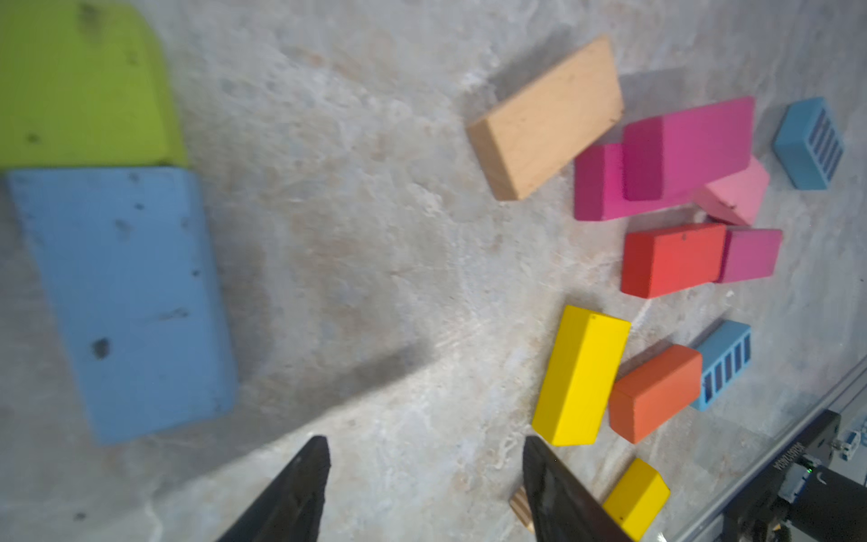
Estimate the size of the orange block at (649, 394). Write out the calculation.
Real size ≈ 6.6 cm
Endpoints: (610, 424), (701, 357)
Size in the image = √((701 − 610)² + (424 − 357)²) = 113 px
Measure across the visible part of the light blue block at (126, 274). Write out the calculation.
Real size ≈ 5.9 cm
Endpoints: (99, 168), (167, 428)
Size in the image = √((167 − 99)² + (428 − 168)²) = 269 px
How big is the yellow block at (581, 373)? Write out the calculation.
Real size ≈ 6.1 cm
Endpoints: (561, 445), (599, 313)
Size in the image = √((599 − 561)² + (445 − 313)²) = 137 px
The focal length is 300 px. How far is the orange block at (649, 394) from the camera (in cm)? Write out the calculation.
Distance = focal length × real size / size in the image = 300 × 6.6 / 113 = 17.5 cm
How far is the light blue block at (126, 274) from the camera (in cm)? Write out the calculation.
Distance = focal length × real size / size in the image = 300 × 5.9 / 269 = 6.6 cm
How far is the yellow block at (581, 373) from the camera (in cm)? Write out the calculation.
Distance = focal length × real size / size in the image = 300 × 6.1 / 137 = 13.4 cm
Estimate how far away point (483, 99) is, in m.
0.111
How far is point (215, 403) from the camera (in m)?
0.080
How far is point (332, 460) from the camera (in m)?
0.114
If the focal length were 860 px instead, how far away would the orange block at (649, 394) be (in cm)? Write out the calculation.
Distance = focal length × real size / size in the image = 860 × 6.6 / 113 = 50.2 cm
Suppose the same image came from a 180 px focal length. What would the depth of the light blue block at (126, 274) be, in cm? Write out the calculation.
Distance = focal length × real size / size in the image = 180 × 5.9 / 269 = 3.9 cm
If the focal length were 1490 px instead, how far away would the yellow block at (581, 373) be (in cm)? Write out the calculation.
Distance = focal length × real size / size in the image = 1490 × 6.1 / 137 = 66.3 cm
